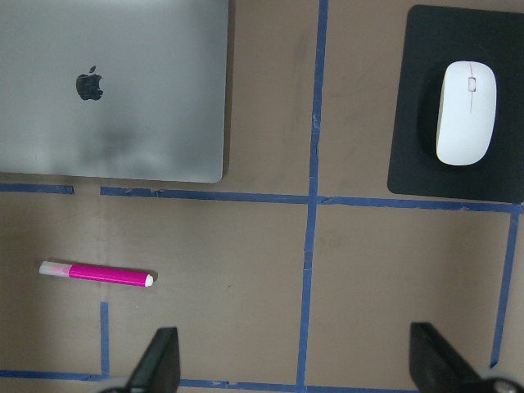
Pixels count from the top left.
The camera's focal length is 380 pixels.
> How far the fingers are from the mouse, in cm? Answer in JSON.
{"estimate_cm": 35.8}
